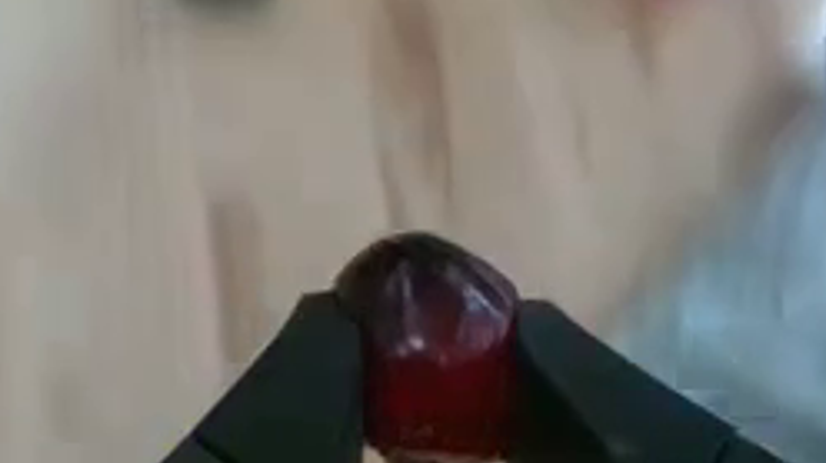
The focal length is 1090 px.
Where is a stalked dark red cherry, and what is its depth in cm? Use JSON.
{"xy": [427, 298], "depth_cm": 10.3}
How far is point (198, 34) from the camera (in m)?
0.276
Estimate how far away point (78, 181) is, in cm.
24.8
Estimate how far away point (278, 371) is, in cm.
8.8
